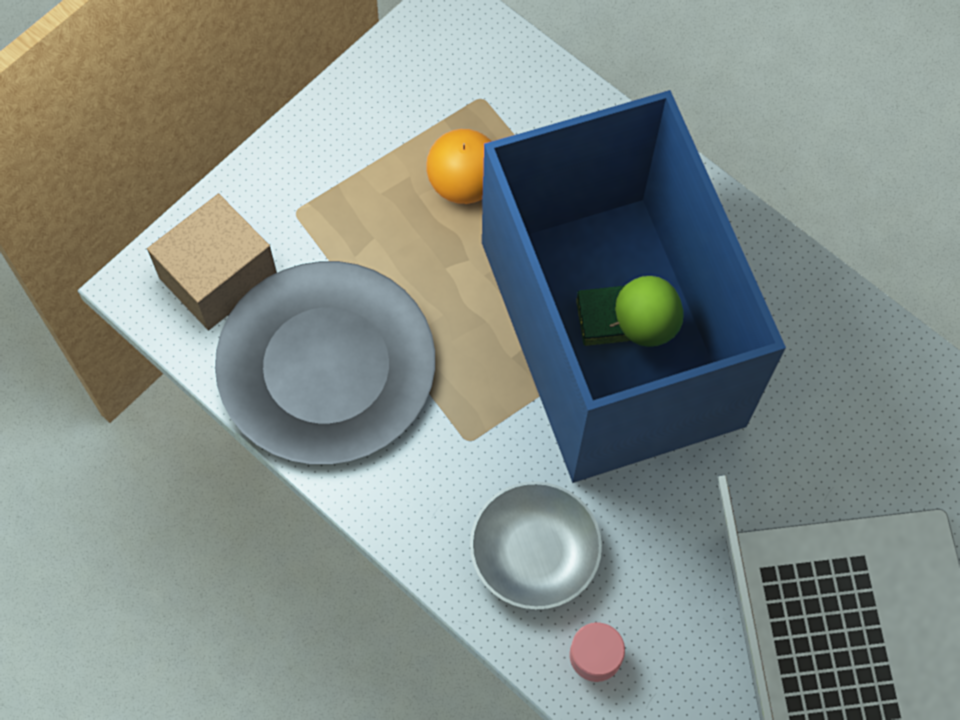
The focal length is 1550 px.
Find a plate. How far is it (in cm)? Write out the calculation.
Pixel: (325, 362)
Opposite edges: (215, 362), (434, 362)
Size in pixels = 434 - 215 = 219 px
Physical size ≈ 23.7 cm
Distance = focal length × physical size / size in pixels = 1550 × 23.7 / 219 = 167.7 cm
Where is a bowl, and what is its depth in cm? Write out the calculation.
Pixel: (535, 545)
Opposite edges: (470, 545), (601, 545)
Size in pixels = 601 - 470 = 131 px
Physical size ≈ 13.5 cm
Distance = focal length × physical size / size in pixels = 1550 × 13.5 / 131 = 159.7 cm
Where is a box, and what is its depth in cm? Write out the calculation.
Pixel: (212, 260)
Opposite edges: (173, 293), (250, 226)
Size in pixels = √((250 - 173)² + (293 - 226)²) = 102 px
Physical size ≈ 11.1 cm
Distance = focal length × physical size / size in pixels = 1550 × 11.1 / 102 = 168.7 cm
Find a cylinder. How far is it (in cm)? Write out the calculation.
Pixel: (597, 652)
Opposite edges: (584, 677), (609, 626)
Size in pixels = √((609 - 584)² + (677 - 626)²) = 57 px
Physical size ≈ 5.7 cm
Distance = focal length × physical size / size in pixels = 1550 × 5.7 / 57 = 155.0 cm
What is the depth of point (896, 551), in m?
1.604
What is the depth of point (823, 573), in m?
1.593
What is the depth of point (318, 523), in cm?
232.7
